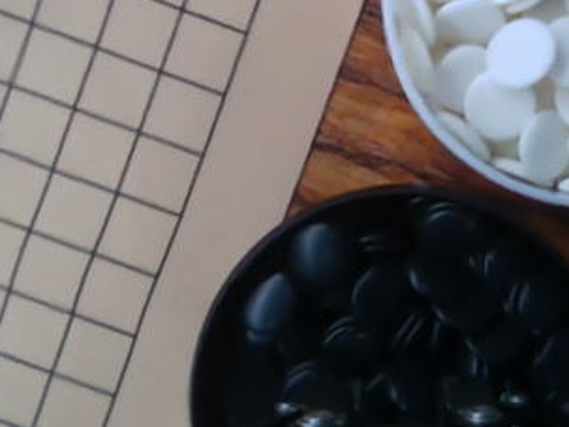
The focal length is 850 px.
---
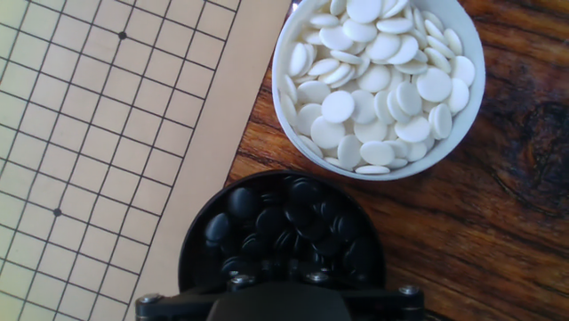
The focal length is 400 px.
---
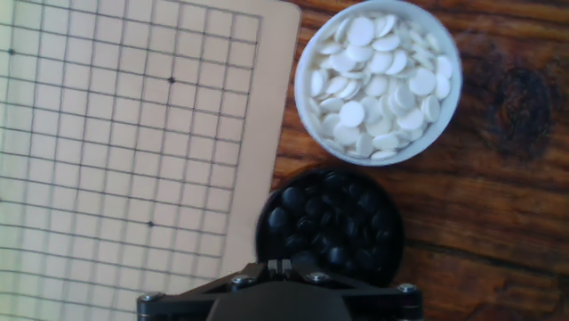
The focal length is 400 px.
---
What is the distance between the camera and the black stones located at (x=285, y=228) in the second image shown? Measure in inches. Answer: 9.9
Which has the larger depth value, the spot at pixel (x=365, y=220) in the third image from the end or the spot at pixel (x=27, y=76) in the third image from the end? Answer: spot at pixel (x=27, y=76) in the third image from the end
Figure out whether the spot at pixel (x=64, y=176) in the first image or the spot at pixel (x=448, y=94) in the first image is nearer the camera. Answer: spot at pixel (x=448, y=94) in the first image
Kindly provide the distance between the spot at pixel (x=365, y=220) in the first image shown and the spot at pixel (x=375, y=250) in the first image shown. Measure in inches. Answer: 0.4
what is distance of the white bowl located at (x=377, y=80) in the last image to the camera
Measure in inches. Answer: 12.8
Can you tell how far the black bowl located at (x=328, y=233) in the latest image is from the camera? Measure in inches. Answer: 13.7
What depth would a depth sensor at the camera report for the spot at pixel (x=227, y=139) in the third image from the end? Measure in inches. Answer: 11.8
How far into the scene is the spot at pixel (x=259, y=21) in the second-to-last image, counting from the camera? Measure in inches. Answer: 11.5
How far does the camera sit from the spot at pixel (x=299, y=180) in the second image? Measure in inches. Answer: 9.7
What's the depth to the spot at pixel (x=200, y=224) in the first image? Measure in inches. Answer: 12.0
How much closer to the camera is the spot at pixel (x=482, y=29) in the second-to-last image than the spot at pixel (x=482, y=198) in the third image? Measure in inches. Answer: 3.5
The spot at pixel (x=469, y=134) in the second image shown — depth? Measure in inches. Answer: 11.6
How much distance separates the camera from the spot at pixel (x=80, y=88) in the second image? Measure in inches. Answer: 11.4
